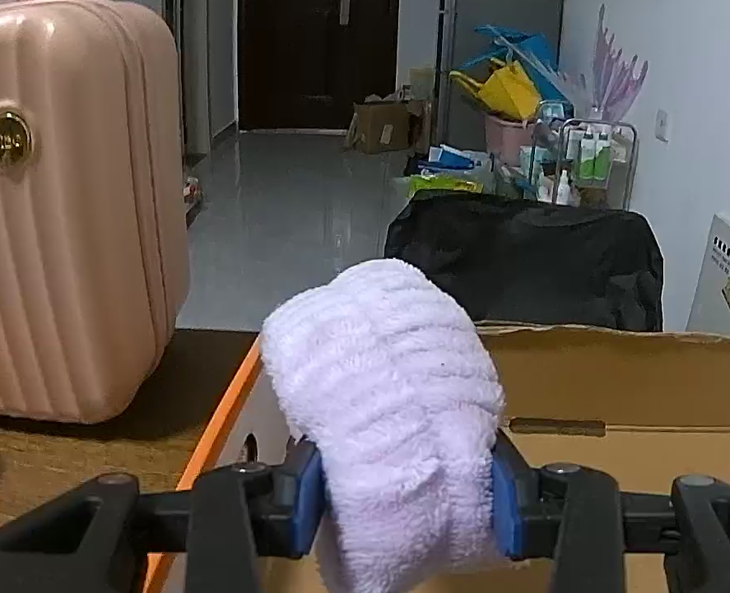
* **depth at the cardboard box @ (650, 391):** 32.9 centimetres
* **direct distance the fluffy lilac towel @ (386, 398)–the cardboard box @ (650, 391):** 25.4 centimetres
* **distance from camera to the surface at (208, 240):** 265.8 centimetres
